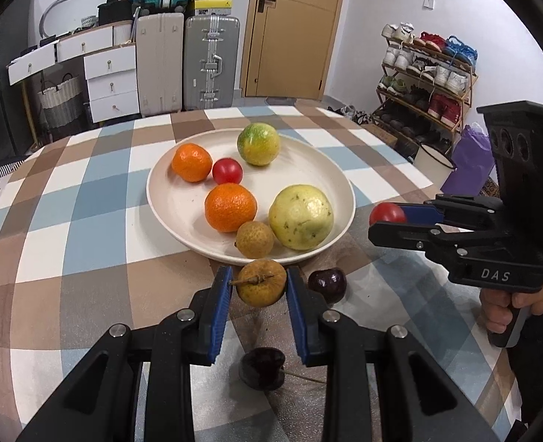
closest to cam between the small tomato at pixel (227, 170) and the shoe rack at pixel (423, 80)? The small tomato is nearer.
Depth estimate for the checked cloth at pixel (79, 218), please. About 19.6 cm.
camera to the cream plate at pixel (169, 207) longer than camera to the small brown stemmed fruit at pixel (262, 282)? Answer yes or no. yes
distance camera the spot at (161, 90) It's 133.2 cm away.
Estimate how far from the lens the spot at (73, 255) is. 16.5 cm, roughly.
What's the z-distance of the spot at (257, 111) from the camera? Estimated at 46.7 cm.
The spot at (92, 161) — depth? About 26.9 cm.
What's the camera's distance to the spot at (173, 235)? Its depth is about 17.1 cm.
